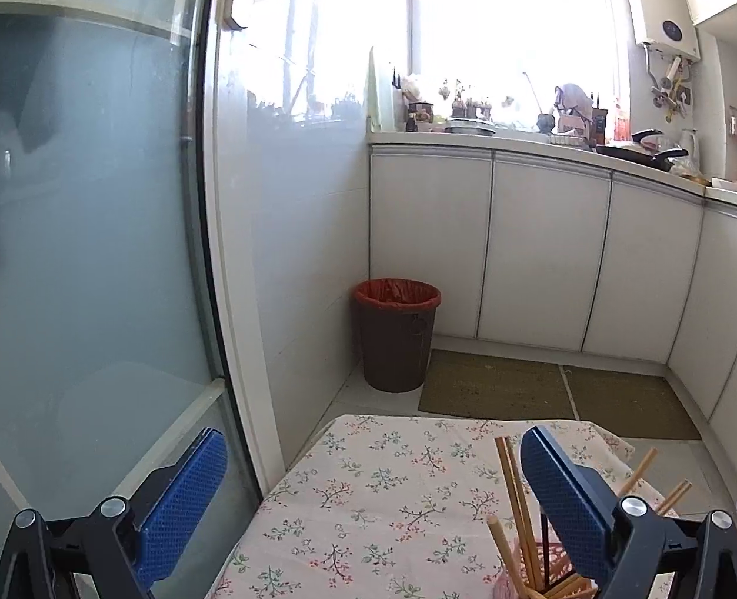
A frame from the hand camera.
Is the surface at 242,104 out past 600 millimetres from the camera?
no
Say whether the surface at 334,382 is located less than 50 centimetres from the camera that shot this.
no
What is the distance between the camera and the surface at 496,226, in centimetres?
110.8 centimetres
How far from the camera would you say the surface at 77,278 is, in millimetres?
193 millimetres
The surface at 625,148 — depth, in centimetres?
101.0 centimetres
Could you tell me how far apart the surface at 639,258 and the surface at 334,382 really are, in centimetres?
110.3 centimetres
